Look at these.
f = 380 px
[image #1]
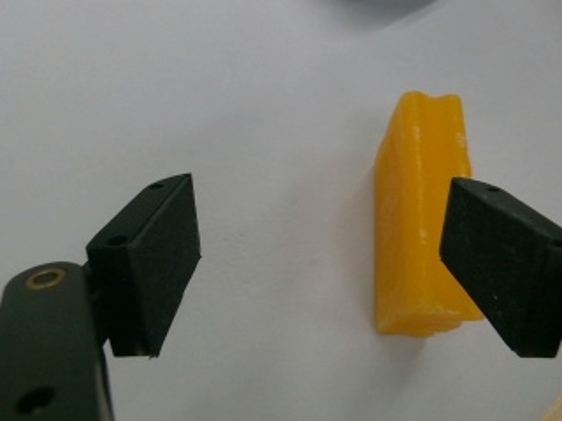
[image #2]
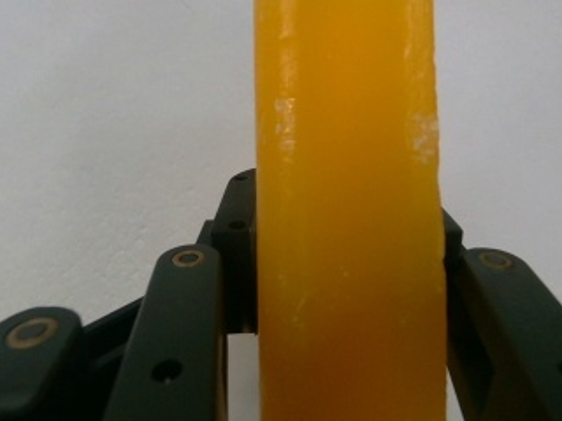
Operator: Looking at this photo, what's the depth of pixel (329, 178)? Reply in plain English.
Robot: Its depth is about 71 millimetres.
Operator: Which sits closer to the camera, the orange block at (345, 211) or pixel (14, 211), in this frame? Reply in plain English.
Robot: the orange block at (345, 211)
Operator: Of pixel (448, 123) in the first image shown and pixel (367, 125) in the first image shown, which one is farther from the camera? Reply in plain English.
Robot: Pixel (367, 125) in the first image shown is the farther one.
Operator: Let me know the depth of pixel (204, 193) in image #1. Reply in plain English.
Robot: The camera is 229 millimetres from pixel (204, 193) in image #1.
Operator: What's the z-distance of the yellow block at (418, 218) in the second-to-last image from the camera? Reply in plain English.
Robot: About 153 millimetres.
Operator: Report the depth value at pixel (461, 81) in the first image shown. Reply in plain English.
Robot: 275 millimetres.
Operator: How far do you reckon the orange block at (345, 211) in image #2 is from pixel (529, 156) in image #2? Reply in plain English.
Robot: I get 126 millimetres.
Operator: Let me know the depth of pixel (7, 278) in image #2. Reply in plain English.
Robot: About 147 millimetres from the camera.
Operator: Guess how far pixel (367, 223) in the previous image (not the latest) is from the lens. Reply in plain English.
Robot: It's 224 millimetres away.
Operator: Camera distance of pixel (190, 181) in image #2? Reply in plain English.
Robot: 150 millimetres or so.
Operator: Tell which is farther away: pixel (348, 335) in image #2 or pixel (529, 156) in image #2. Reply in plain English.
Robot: I'd go with pixel (529, 156) in image #2.
